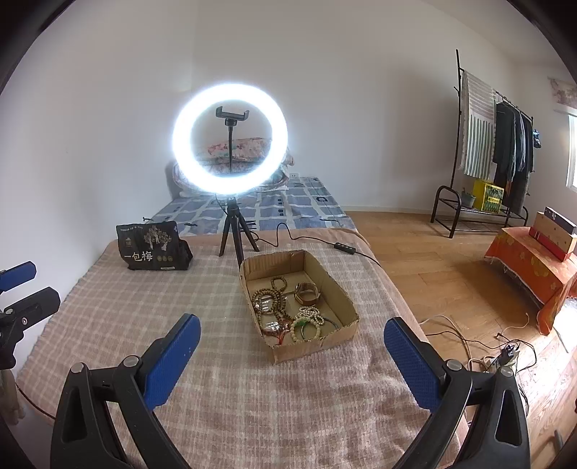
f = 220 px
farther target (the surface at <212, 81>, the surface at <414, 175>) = The surface at <414, 175>.
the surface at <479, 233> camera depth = 1.59 meters.
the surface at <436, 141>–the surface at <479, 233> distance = 0.98 meters.
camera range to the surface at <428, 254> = 1.28 meters.
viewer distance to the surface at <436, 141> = 1.58 meters.
